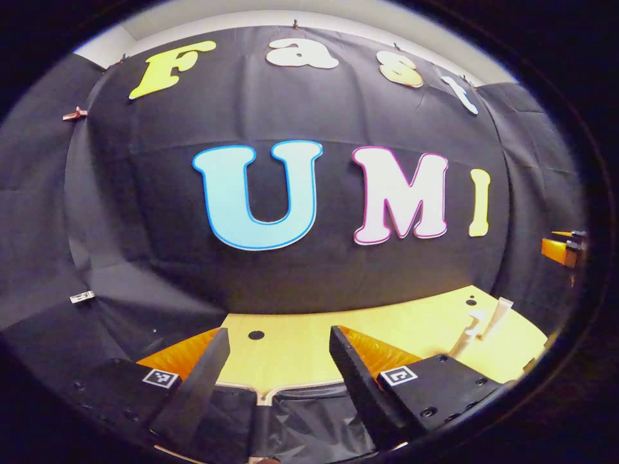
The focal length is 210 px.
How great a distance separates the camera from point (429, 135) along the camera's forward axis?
1.894 ft

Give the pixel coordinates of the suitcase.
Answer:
(304, 419)

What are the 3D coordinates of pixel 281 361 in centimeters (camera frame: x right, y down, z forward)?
(-6.6, 42.1, 48.7)

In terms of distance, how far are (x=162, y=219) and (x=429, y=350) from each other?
3.084ft

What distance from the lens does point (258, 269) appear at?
0.616m

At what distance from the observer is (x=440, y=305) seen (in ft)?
2.398

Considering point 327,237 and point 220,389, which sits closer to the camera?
point 220,389

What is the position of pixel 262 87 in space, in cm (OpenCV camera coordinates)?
(-11.8, -48.9, 46.5)

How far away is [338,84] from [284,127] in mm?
277

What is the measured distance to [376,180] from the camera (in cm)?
56.7

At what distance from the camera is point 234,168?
0.493 metres

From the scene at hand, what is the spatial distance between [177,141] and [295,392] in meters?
0.782

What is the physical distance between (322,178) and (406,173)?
0.277m

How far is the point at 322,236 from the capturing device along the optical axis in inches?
23.32

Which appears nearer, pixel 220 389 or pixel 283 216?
pixel 220 389

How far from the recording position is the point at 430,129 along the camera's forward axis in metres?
0.574

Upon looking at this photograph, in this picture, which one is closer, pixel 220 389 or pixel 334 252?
pixel 220 389

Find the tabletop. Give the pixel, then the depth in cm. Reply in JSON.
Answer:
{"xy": [297, 351], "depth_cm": 53.7}

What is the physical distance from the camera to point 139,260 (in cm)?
50.8
